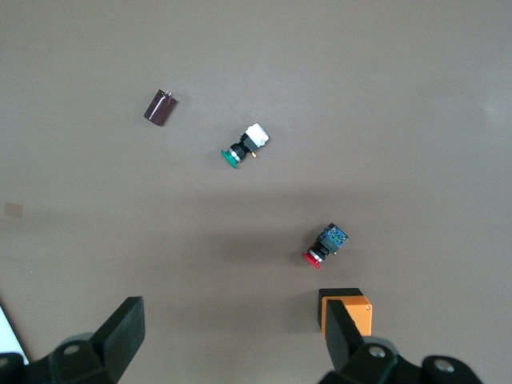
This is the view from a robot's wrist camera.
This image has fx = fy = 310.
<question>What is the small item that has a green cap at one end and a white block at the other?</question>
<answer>A push button switch</answer>
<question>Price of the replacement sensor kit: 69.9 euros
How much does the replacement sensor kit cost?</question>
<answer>The replacement sensor kit costs 69.9 euros.</answer>
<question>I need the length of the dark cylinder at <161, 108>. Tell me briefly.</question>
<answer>Maybe 2.1 inches.</answer>
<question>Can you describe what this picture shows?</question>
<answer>A few small electrical-looking parts and an orange and black block lie spread out on a plain surface, with black gripper fingers at the bottom edge.</answer>
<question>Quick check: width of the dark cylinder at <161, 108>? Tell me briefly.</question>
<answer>The dark cylinder at <161, 108>: about 1.3 inches.</answer>
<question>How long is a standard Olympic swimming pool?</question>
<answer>50 metres</answer>
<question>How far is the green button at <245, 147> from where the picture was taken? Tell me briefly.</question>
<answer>That's 19.9 inches.</answer>
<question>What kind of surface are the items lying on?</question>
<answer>A plain greyish-beige surface</answer>
